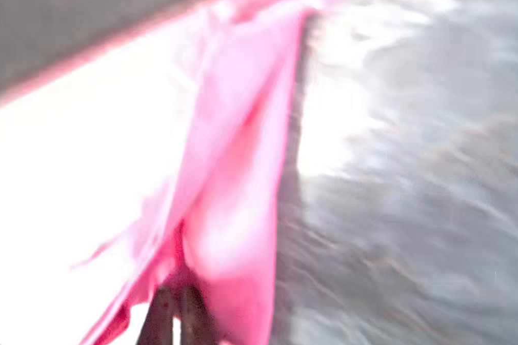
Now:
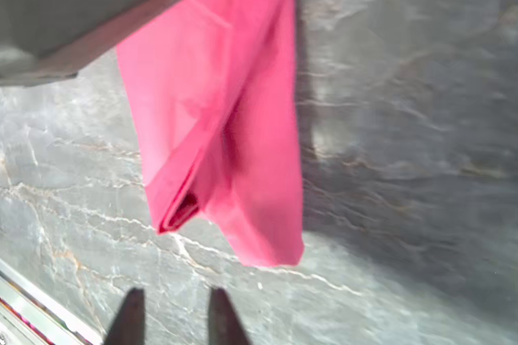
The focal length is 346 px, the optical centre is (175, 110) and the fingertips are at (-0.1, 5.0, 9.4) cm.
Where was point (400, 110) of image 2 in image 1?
[464, 201]
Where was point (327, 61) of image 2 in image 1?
[347, 113]
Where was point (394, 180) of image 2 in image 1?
[444, 300]
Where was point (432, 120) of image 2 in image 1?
out of view
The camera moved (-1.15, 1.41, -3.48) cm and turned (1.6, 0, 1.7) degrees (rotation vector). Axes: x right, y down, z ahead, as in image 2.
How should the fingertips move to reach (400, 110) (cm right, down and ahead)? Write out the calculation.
Same point in image 1: (464, 201)
Lens distortion: small
With the camera's turn undone = (464, 201) rotated by (-1.6, 0, -1.7) degrees = (469, 203)
Shift in y = 203 - 110 = 93 px
Pixels from centre = 203 - 110 = 93 px
Depth = (focal length · move down - pixels from centre · move ahead) / shift = (346 · 1.41 - 93 · (-3.48)) / 93 = (487.86 - (-323.64)) / 93 = 811.5 / 93 = 8.7 cm
Right of the camera = (x - centre x) · depth / focal length = (400 - 175) · 8.7 / 346 = 5.7 cm
Down from the camera = (y - centre y) · depth / focal length = (110 - 110) · 8.7 / 346 = 0.0 cm
From the fingertips = (right, down, depth) - fingertips = (5.7, 0.0, 8.7) - (-0.1, 5.0, 9.4) = (5.8, -5.0, -0.7) cm
Between the fingers? no
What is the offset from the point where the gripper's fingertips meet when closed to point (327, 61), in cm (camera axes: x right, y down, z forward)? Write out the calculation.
Same point in image 1: (347, 113)
Lens distortion: small
With the camera's turn undone = (347, 113) rotated by (-1.6, 0, -1.7) degrees = (347, 118)
Shift in y = 118 - 61 = 57 px
Pixels from centre = 118 - 110 = 8 px
Depth = (focal length · move down - pixels from centre · move ahead) / shift = (346 · 1.41 - 8 · (-3.48)) / 57 = (487.86 - (-27.84)) / 57 = 515.7 / 57 = 9.0 cm
Right of the camera = (x - centre x) · depth / focal length = (327 - 175) · 9.0 / 346 = 4.0 cm
Down from the camera = (y - centre y) · depth / focal length = (61 - 110) · 9.0 / 346 = -1.3 cm
From the fingertips = (right, down, depth) - fingertips = (4.0, -1.3, 9.0) - (-0.1, 5.0, 9.4) = (4.1, -6.3, -0.4) cm
Between the fingers? no
